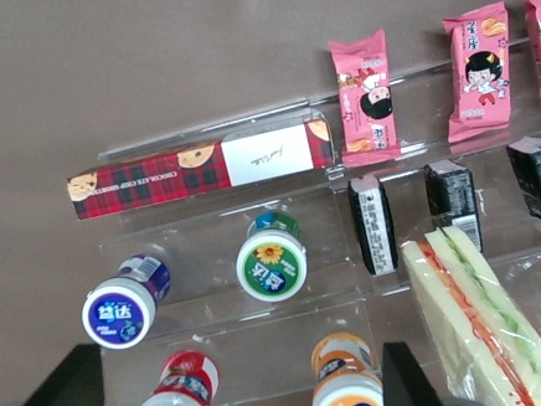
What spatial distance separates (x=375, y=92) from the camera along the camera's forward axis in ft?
1.457

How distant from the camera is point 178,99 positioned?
0.520m

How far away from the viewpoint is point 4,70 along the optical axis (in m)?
0.521

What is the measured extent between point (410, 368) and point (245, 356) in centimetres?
47.3

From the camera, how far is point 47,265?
565mm

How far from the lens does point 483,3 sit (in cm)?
48.6

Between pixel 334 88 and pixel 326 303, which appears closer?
pixel 334 88

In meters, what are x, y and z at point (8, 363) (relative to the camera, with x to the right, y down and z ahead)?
(-0.322, 0.196, 0.594)

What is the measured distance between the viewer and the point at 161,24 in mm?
504

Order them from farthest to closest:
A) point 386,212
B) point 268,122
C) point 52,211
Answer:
1. point 52,211
2. point 268,122
3. point 386,212

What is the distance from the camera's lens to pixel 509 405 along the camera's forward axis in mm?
303

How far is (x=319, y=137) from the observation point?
40.9cm

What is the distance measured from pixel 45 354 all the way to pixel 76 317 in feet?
0.214

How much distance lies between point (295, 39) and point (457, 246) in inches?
10.78

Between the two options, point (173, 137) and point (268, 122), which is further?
point (173, 137)

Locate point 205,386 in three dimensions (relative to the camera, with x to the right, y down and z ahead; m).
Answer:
(-0.051, 0.145, 0.383)

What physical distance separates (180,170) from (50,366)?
344mm

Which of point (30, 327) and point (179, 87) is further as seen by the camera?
point (30, 327)

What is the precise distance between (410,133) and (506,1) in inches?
6.60

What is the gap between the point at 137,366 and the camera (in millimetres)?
576

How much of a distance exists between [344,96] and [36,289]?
42.2 cm

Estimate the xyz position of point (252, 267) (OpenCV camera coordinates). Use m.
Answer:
(-0.014, 0.050, 0.374)

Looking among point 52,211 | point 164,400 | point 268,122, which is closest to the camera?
point 164,400
